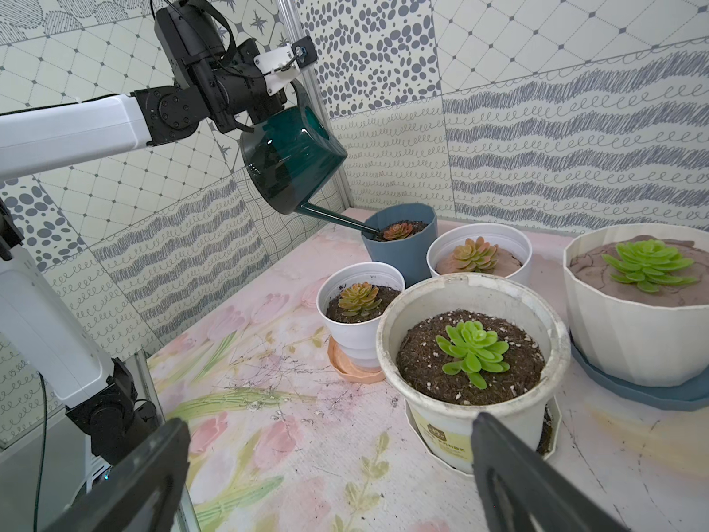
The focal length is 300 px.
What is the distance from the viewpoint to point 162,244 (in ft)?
2.21

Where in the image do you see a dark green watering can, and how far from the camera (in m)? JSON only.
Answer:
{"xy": [290, 161], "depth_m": 0.499}

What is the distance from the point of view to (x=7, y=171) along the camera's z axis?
0.900ft

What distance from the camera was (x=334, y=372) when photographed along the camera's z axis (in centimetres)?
48.9

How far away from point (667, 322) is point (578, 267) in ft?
0.34

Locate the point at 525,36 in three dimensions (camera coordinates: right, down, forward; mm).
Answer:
(272, -347, 503)

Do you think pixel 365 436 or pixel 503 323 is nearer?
pixel 503 323

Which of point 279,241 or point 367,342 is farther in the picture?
point 279,241

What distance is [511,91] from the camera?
0.56m

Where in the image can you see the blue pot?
(402, 262)

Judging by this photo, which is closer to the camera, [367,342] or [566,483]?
[566,483]

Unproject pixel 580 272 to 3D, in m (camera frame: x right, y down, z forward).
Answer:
(0.261, 0.007, 0.376)

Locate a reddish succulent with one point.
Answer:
[399,230]

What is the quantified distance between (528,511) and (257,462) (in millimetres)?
424

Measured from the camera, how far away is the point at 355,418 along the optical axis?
1.371ft

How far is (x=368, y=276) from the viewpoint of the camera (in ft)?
1.60

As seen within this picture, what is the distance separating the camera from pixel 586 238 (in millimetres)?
390

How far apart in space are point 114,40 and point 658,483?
99.0 centimetres

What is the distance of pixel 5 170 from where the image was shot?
273 mm

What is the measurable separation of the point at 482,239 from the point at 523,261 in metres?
0.06
